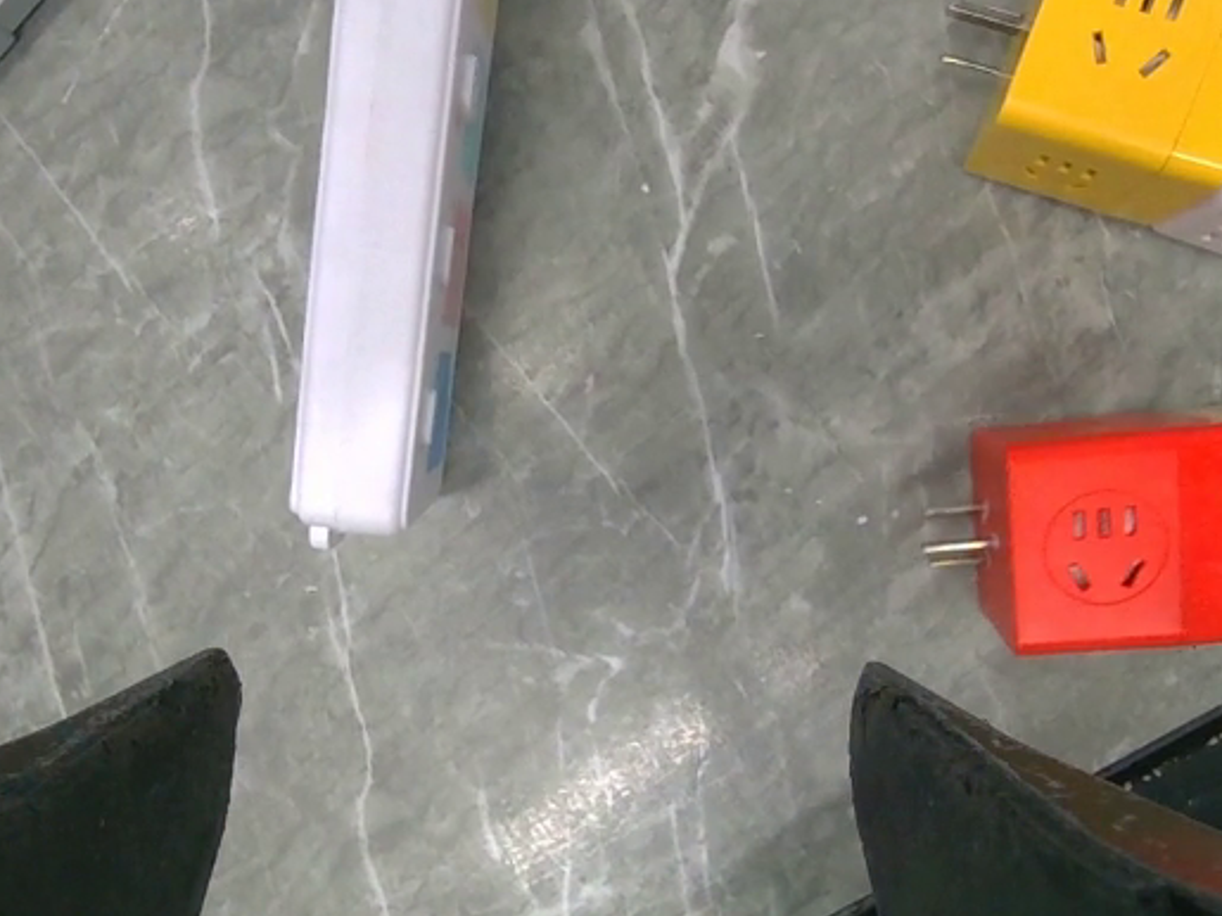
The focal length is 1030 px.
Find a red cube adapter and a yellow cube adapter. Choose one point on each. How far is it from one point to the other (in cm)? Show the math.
Red cube adapter: at (1170, 528), depth ≈ 27.0 cm
Yellow cube adapter: at (1116, 134), depth ≈ 25.2 cm
Difference in the image plane ≈ 10.0 cm
Depth difference = 27.0 - 25.2 = 1.8 cm
Straight-line distance = sqrt(difference in the image plane^2 + depth difference^2) = sqrt(10.0^2 + 1.8^2) = 10.2 cm
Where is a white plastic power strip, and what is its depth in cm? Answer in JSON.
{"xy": [409, 39], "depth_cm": 23.9}
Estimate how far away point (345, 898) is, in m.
0.37
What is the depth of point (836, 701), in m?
0.35
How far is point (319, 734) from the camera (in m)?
0.35
